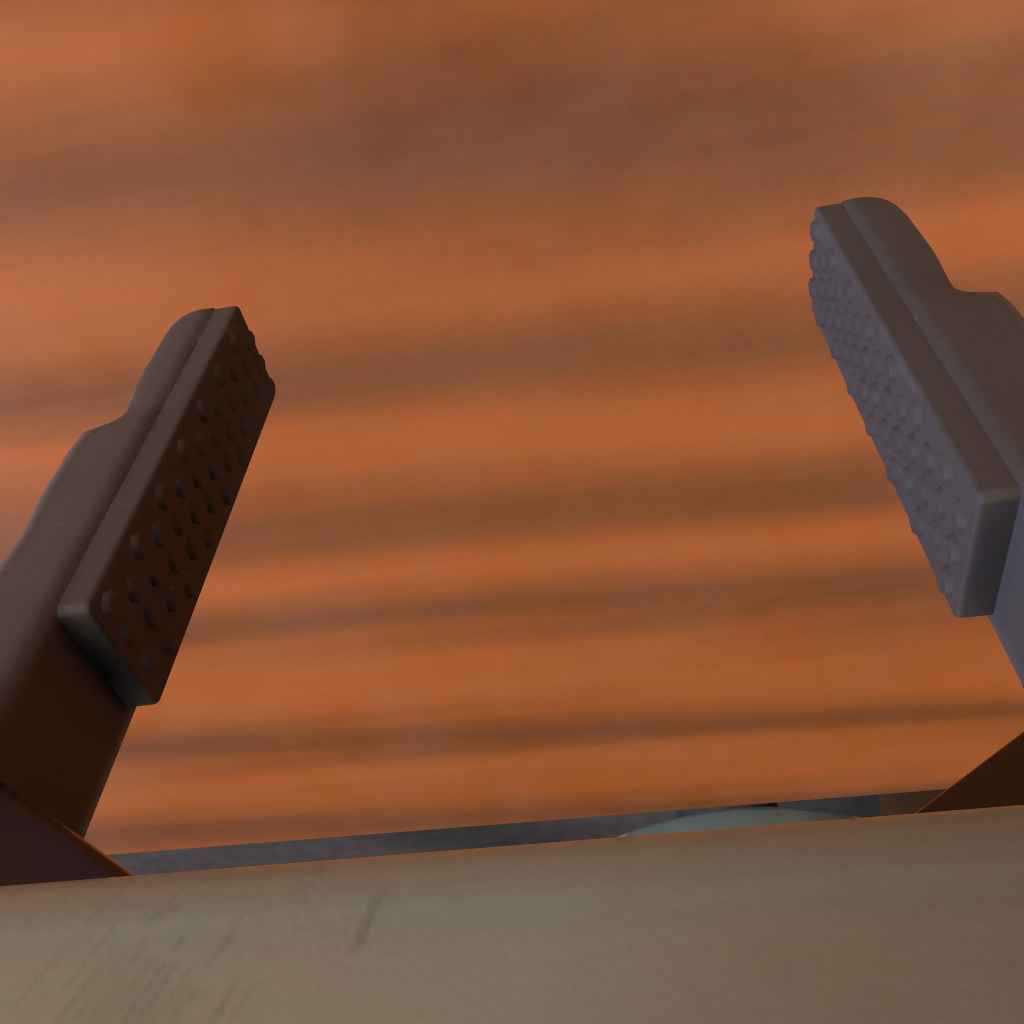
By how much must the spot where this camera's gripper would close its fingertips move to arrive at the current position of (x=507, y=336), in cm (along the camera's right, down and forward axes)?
(-0.3, -1.1, 7.8)

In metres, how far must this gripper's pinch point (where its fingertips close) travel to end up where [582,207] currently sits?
0.067

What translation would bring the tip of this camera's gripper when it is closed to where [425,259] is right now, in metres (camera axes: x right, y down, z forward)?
(-0.020, -0.025, 0.065)

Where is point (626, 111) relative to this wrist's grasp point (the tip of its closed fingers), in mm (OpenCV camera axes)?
(20, -48, 44)

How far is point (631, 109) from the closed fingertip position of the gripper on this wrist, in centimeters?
6.8

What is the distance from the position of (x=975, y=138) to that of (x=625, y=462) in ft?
0.336

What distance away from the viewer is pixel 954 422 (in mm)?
83

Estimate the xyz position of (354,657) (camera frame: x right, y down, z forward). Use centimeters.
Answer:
(-5.0, 4.6, 28.7)

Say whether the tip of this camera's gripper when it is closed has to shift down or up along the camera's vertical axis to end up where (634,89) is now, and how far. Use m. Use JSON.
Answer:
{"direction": "up", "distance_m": 0.051}

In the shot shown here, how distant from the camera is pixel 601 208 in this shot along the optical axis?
188 millimetres

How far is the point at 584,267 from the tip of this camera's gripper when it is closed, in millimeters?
71

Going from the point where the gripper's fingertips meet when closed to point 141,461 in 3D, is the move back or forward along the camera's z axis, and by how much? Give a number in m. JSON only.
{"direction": "back", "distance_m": 0.027}

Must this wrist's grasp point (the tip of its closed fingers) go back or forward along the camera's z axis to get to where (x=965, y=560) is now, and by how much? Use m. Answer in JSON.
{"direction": "back", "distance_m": 0.050}

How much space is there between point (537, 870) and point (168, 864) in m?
2.710

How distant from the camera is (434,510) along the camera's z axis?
24.5 centimetres

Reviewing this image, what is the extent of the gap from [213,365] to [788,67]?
0.122m

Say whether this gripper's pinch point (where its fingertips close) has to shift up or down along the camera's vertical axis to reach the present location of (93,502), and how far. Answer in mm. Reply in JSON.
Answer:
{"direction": "down", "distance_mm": 29}

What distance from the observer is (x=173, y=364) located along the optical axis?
120mm

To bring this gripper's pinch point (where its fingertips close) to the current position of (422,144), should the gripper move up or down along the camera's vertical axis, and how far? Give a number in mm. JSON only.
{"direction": "up", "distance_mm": 43}

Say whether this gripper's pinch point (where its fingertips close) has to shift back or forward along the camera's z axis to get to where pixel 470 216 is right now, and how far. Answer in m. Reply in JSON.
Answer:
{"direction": "forward", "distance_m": 0.059}
